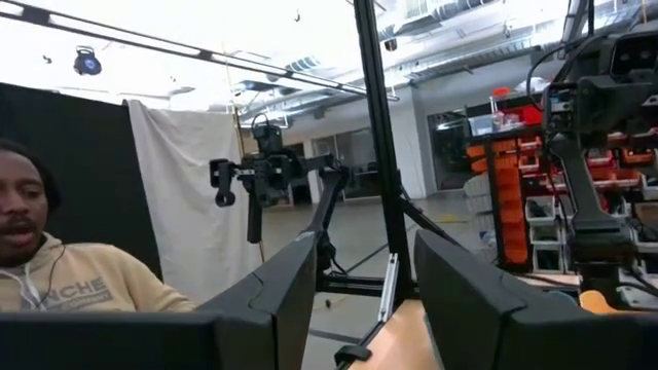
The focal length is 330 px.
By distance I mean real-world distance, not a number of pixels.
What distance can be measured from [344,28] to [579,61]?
3.584 metres

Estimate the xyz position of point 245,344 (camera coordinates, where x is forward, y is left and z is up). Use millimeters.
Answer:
(45, 12, -22)

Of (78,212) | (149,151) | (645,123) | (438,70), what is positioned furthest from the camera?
(438,70)

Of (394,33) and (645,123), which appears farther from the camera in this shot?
(394,33)

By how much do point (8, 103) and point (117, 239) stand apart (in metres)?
0.803

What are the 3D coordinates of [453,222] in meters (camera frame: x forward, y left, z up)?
(4.153, -1.553, -0.452)

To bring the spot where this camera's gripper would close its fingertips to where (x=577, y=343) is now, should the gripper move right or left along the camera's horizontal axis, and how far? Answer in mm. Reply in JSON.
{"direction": "right", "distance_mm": 22}

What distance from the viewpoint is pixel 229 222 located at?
2601mm

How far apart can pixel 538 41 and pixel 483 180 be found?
2.593 meters

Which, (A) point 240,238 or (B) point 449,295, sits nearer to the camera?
(B) point 449,295

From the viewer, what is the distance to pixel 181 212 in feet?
7.397

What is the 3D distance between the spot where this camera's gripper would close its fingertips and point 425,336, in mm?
573

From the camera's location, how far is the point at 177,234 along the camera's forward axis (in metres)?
2.204

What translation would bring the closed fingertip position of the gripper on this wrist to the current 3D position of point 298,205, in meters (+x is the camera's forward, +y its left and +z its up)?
(4.736, 0.481, -0.251)

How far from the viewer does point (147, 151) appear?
2109 mm

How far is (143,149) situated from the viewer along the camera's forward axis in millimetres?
2096

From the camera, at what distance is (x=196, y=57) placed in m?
3.404

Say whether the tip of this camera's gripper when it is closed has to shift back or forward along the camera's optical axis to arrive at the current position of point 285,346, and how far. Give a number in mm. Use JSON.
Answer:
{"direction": "back", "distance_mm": 43}

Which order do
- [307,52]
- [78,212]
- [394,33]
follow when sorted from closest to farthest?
[78,212] < [394,33] < [307,52]

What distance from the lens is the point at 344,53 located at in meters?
4.259

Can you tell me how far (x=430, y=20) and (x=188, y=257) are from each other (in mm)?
3122

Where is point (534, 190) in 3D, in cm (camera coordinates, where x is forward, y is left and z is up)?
(210.6, -130.8, -2.6)

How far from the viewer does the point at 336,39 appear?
3.899 metres

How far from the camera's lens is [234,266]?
8.535 ft

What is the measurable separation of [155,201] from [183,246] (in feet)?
1.150

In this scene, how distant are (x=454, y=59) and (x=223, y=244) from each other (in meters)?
3.907

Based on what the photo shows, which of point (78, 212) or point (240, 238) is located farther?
point (240, 238)
